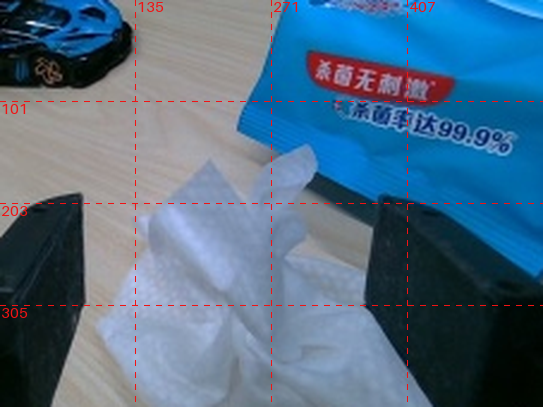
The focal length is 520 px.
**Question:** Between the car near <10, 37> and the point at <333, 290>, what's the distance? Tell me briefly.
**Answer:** Roughly 228 millimetres.

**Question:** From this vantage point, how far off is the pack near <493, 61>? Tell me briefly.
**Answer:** Its depth is about 149 millimetres.

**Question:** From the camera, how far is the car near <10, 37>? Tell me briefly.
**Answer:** It's roughly 270 millimetres from the lens.

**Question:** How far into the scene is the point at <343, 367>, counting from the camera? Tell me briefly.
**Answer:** The depth is 130 millimetres.

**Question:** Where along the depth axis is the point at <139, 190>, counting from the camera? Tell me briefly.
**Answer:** About 209 millimetres.

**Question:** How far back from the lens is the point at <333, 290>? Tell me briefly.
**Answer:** Close to 168 millimetres.

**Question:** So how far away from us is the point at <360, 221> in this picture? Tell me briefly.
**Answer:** About 190 millimetres from the camera.

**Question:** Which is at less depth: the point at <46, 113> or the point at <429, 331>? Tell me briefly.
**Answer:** Pretty sure it's the point at <429, 331>.

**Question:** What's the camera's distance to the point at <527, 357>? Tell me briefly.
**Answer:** Its depth is about 76 millimetres.

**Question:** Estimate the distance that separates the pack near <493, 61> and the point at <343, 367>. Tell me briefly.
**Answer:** Straight line: 89 millimetres.

